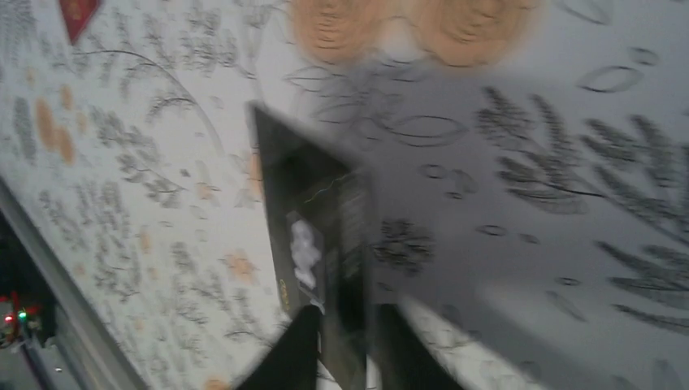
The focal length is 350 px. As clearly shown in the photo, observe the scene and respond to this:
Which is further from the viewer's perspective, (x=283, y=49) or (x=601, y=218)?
(x=283, y=49)

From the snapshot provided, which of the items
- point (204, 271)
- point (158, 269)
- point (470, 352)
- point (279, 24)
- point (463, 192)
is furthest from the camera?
point (158, 269)

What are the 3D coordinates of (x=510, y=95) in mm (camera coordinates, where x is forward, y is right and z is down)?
(81, 38, -24)

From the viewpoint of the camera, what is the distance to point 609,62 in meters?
0.069

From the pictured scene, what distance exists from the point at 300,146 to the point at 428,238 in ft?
0.176

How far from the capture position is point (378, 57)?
99mm

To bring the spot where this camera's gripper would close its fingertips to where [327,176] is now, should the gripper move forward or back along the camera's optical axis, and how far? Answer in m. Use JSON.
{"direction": "forward", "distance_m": 0.018}

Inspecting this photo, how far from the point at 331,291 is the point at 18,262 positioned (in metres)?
0.432

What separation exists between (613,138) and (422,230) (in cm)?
4.9

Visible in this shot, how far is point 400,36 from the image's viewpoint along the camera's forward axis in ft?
0.308

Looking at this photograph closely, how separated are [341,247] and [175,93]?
0.366ft

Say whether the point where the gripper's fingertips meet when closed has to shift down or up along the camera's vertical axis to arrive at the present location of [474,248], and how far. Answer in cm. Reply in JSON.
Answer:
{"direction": "up", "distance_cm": 2.1}

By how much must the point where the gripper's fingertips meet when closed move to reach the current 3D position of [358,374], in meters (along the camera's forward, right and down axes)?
(0.021, 0.002, 0.025)

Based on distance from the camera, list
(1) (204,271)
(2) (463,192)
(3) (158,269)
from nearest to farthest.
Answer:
(2) (463,192), (1) (204,271), (3) (158,269)

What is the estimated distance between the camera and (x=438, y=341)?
102mm

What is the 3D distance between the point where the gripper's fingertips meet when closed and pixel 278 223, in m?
0.053

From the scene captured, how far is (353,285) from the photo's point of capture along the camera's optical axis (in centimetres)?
11.4

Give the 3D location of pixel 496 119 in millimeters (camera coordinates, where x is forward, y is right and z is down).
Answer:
(84, 36, -19)

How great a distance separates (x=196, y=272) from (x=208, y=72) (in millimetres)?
97

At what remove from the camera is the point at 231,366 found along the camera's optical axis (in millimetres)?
70

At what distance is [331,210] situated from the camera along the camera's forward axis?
0.111 m

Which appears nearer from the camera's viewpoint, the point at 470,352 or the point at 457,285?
the point at 470,352

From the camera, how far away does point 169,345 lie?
0.210m

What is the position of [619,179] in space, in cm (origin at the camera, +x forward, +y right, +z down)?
(7.2, 5.7, -0.4)

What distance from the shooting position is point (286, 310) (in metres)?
0.140

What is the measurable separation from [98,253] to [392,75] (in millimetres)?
261

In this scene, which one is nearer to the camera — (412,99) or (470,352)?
(470,352)
